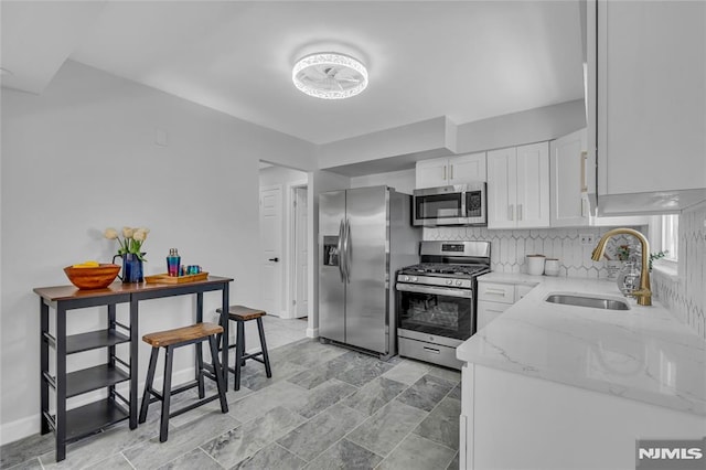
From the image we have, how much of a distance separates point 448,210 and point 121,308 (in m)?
3.01

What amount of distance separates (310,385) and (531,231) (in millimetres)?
2595

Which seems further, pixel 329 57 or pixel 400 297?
pixel 400 297

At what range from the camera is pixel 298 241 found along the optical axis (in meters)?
5.22

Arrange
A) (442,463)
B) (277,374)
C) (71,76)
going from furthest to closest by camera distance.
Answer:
1. (277,374)
2. (71,76)
3. (442,463)

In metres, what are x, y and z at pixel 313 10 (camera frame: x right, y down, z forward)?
(-0.21, -1.20, 1.83)

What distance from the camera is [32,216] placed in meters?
2.16

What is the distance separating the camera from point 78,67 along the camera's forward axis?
7.72 feet

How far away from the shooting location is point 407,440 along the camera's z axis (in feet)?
6.91

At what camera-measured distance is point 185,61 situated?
2.34 meters

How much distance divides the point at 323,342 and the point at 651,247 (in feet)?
10.6

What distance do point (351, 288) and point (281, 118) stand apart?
6.29ft

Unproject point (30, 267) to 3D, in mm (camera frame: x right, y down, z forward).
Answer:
(-2030, 205, 2148)

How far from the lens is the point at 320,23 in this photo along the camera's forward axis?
6.33 feet

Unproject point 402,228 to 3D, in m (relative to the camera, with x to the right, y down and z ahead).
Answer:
(0.54, -0.07, 3.73)

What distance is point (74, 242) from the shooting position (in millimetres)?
2322

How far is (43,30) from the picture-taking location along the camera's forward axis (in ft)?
5.05

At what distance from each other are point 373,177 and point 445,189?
135cm

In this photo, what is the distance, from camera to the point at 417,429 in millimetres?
2227

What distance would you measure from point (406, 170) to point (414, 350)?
220 centimetres

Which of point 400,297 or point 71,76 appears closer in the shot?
point 71,76

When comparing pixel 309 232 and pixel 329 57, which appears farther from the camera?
pixel 309 232

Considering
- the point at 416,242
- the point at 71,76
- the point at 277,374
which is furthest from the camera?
the point at 416,242
